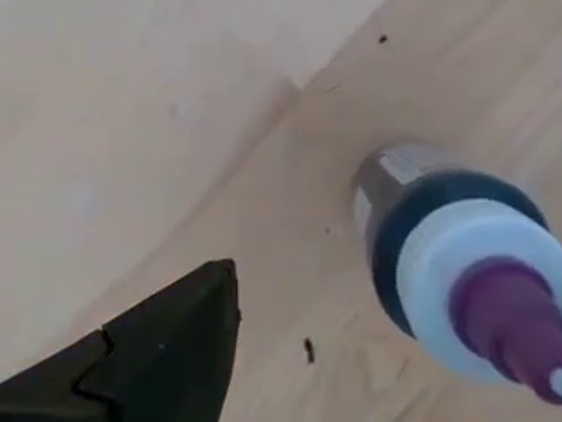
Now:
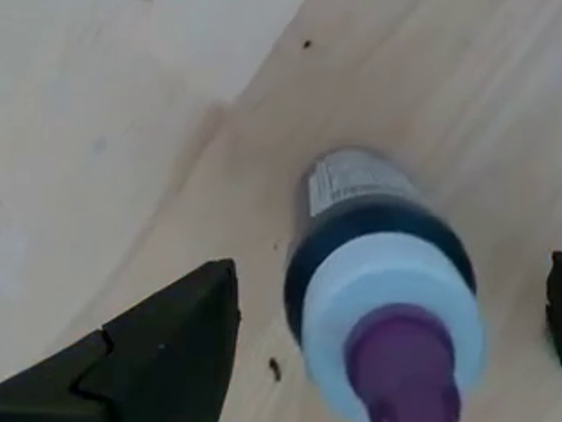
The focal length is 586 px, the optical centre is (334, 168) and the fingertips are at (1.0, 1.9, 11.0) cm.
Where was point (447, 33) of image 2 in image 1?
[515, 46]
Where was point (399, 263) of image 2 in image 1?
[500, 219]
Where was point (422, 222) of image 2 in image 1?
[508, 193]
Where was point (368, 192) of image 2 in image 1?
[454, 166]
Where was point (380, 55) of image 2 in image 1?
[451, 58]
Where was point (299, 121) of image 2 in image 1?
[366, 112]
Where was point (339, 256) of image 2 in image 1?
[437, 217]
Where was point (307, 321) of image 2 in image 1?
[405, 276]
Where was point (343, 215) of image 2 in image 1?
[435, 182]
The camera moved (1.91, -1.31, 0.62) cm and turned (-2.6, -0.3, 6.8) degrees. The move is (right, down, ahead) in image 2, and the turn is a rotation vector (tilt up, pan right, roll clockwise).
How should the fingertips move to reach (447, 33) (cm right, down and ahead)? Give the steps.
In image 1: (515, 46)
Lens distortion: small
Corrected for the turn = (515, 46) rotated by (2.6, 0.3, -6.8) degrees = (503, -3)
Shift in x = 503 - 447 = 56 px
Pixels from centre = 503 - 334 = 169 px
Depth = (focal length * move right - pixels from centre * move ahead) / shift = (586 * 1.91 - 169 * 0.62) / 56 = (1119.26 - 104.78) / 56 = 1014.48 / 56 = 18.1 cm
Right of the camera = (x - centre x) * depth / focal length = (447 - 334) * 18.1 / 586 = 3.5 cm
Down from the camera = (y - centre y) * depth / focal length = (33 - 168) * 18.1 / 586 = -4.2 cm
From the fingertips = (right, down, depth) - fingertips = (3.5, -4.2, 18.1) - (1.0, 1.9, 11.0) = (2.5, -6.1, 7.1) cm
Between the fingers? no
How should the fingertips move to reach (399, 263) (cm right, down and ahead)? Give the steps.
In image 1: (500, 219)
Lens distortion: small
Corrected for the turn = (500, 219) rotated by (2.6, 0.3, -6.8) degrees = (506, 172)
Shift in x = 506 - 399 = 107 px
Pixels from centre = 506 - 334 = 172 px
Depth = (focal length * move right - pixels from centre * move ahead) / shift = (586 * 1.91 - 172 * 0.62) / 107 = (1119.26 - 106.64) / 107 = 1012.62 / 107 = 9.5 cm
Right of the camera = (x - centre x) * depth / focal length = (399 - 334) * 9.5 / 586 = 1.1 cm
Down from the camera = (y - centre y) * depth / focal length = (263 - 168) * 9.5 / 586 = 1.5 cm
From the fingertips = (right, down, depth) - fingertips = (1.1, 1.5, 9.5) - (1.0, 1.9, 11.0) = (0.1, -0.4, -1.5) cm
Between the fingers? yes
